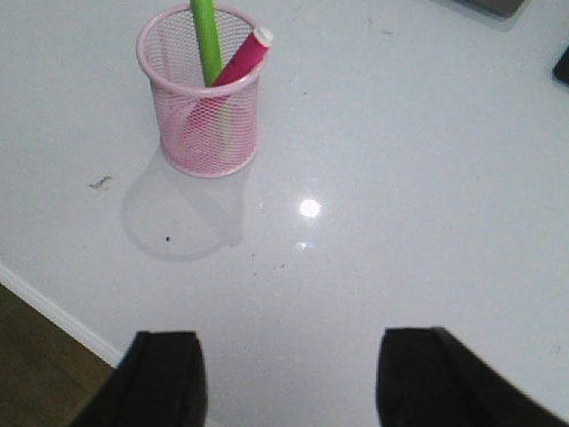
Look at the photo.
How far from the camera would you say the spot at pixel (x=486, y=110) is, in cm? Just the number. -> 50.3
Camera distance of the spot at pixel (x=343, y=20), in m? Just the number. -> 0.553
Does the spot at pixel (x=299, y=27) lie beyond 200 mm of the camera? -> Yes.
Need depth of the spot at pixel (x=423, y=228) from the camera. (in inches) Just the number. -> 17.1
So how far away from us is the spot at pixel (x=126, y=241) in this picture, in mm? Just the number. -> 412
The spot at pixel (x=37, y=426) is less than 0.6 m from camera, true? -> No.
